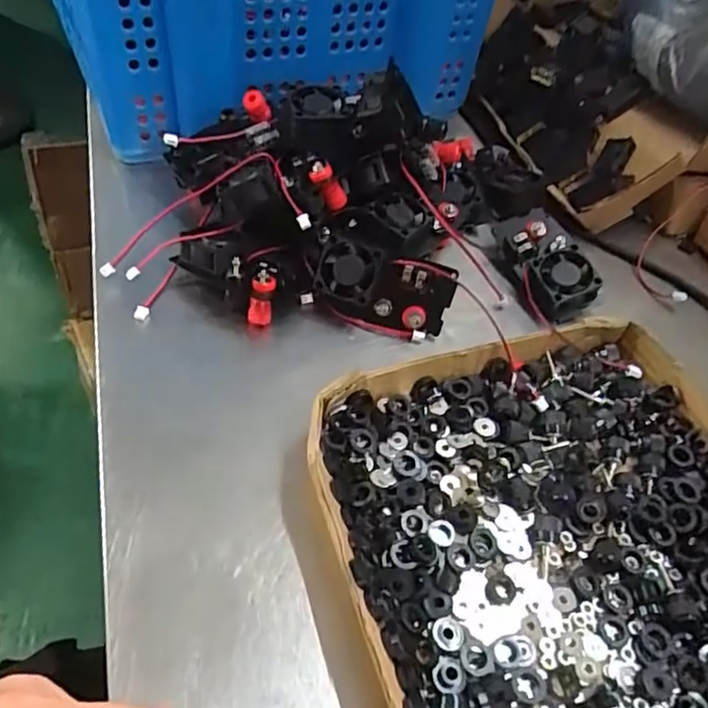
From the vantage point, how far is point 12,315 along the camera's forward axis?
142.4cm

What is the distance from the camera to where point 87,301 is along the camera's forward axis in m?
1.007

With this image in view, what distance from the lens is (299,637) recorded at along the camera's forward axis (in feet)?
0.970

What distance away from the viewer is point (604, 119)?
1.698ft

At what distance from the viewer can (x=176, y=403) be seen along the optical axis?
0.398 metres

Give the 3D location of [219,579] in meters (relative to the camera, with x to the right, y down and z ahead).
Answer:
(-0.068, 0.114, 0.310)

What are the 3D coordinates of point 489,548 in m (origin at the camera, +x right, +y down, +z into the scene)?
(0.072, 0.103, 0.324)

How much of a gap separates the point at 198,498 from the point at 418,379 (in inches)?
5.76

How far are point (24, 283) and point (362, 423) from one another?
4.483ft

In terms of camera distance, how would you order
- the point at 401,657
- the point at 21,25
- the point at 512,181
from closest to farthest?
1. the point at 401,657
2. the point at 512,181
3. the point at 21,25

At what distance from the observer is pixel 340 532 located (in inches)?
11.96

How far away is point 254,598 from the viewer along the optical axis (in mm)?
307

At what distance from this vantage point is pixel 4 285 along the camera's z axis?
1.452 m

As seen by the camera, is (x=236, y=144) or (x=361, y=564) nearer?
(x=361, y=564)

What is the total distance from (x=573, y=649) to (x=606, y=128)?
1.358 ft

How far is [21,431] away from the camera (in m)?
1.209

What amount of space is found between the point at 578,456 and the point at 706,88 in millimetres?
325

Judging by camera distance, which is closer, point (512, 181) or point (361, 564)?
point (361, 564)

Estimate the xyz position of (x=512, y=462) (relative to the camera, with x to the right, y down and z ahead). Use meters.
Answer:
(0.091, 0.062, 0.350)

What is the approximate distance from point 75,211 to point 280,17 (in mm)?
633

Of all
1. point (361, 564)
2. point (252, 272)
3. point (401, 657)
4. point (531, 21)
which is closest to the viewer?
point (401, 657)

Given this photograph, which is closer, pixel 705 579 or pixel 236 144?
pixel 705 579

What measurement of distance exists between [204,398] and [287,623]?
155 mm
